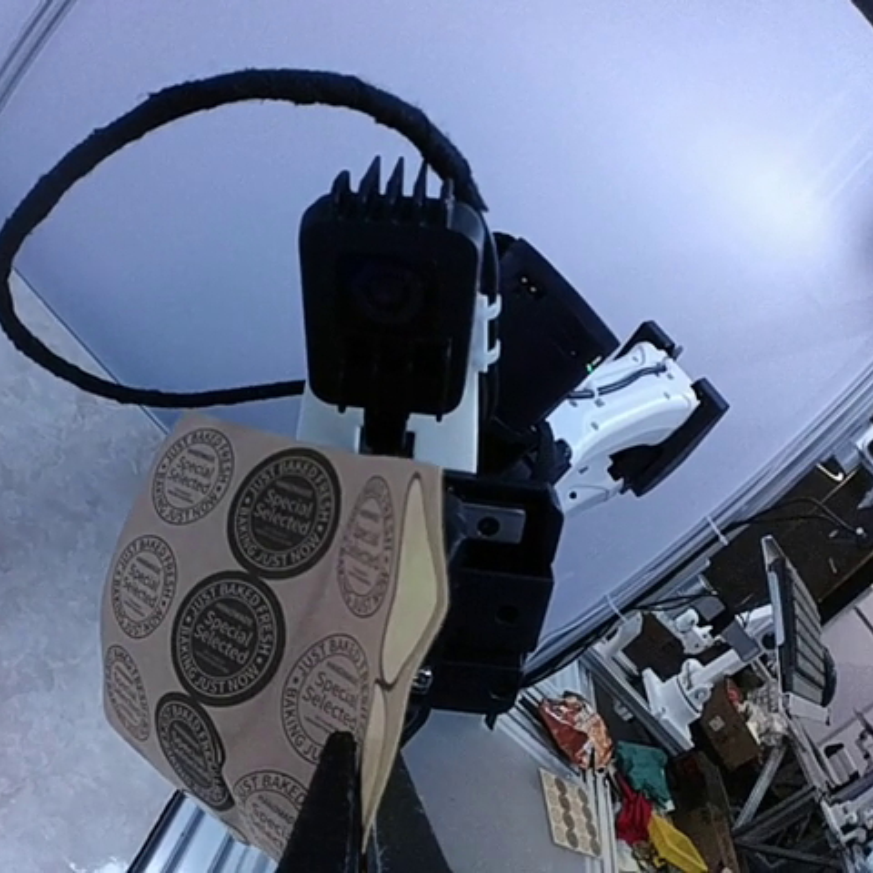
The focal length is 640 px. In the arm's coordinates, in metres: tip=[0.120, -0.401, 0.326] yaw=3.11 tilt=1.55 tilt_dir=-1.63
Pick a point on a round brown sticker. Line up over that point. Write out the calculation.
Round brown sticker: pixel (230, 622)
Spot straight below the gripper: (268, 807)
Error right in the picture: about -0.024 m
Error up in the picture: about 0.021 m
Picture right, in the arm's axes = (cos(yaw), sin(yaw)) = (cos(3.11), sin(3.11)) = (-1.000, 0.032)
Picture up, in the arm's axes = (-sin(yaw), cos(yaw)) = (-0.032, -1.000)
Move = error right * picture right + error up * picture up = -0.024 * (-1.000, 0.032) + 0.021 * (-0.032, -1.000) = (0.023, -0.022) m
Target = tip + move = (0.120, -0.401) + (0.023, -0.022) = (0.143, -0.423) m
Distance to move = sqrt(0.023^2 + (-0.022)^2) = 0.032 m
Lined up before moving (within 0.02 m)? 0.032 >= 0.02, so no
